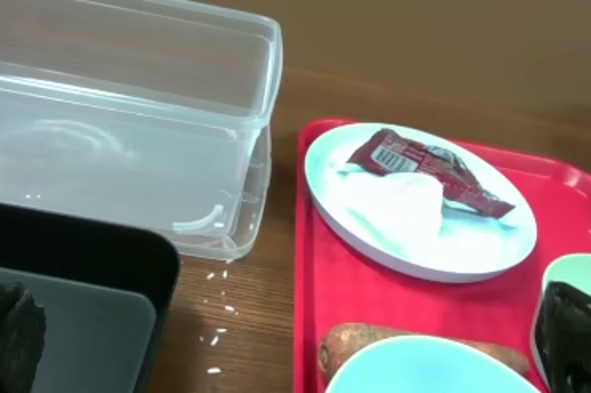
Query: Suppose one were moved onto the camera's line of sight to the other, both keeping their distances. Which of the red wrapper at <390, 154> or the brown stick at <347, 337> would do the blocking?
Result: the brown stick
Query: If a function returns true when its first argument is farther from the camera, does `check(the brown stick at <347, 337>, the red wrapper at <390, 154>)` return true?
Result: no
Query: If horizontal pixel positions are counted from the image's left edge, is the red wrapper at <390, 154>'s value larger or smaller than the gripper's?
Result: larger
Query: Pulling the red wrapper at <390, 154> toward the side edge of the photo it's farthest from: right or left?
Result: left
